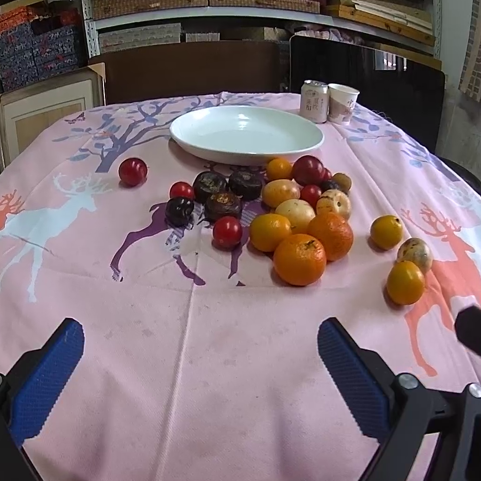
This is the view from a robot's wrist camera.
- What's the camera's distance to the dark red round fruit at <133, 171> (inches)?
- 14.4 inches.
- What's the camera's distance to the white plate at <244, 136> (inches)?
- 18.9 inches.
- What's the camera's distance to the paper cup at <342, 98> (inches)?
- 20.0 inches.
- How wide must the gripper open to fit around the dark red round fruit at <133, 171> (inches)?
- 1.5 inches.
